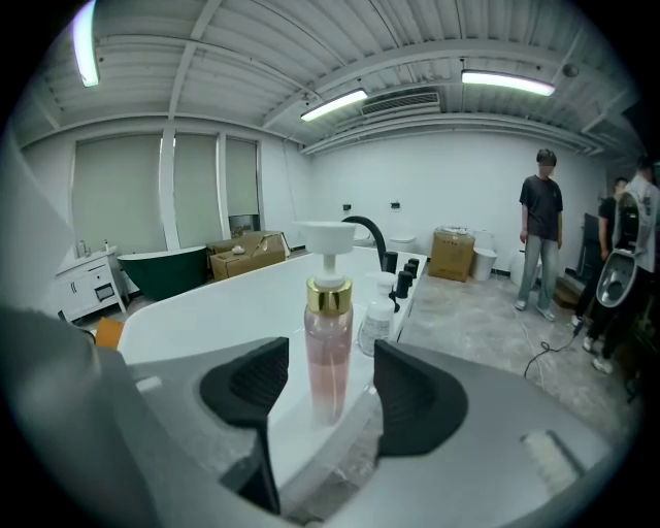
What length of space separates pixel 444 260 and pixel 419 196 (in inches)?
55.51

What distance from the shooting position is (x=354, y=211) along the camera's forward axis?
3528mm

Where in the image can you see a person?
(537, 226)

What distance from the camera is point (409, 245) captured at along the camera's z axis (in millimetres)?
2533

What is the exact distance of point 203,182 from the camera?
2149 mm

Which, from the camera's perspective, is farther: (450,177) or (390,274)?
(450,177)

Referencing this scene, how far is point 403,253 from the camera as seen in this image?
1125 mm

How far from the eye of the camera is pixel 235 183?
262.9cm

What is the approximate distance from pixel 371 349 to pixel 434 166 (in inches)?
132.31

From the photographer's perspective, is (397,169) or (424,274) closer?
(424,274)

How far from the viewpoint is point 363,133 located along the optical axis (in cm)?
248.9

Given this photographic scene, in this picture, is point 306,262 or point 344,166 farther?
point 344,166

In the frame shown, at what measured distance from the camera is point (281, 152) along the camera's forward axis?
308.4 cm

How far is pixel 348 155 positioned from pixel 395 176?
127.6 cm

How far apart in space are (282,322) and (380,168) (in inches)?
132.83

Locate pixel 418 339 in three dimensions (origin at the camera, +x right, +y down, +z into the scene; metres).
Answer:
(0.651, 0.569, 1.010)

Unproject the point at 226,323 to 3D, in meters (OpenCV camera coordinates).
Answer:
(-0.516, 0.294, 0.656)

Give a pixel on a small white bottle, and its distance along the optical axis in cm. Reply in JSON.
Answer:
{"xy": [376, 322], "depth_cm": 24.9}

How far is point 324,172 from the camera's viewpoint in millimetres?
3713
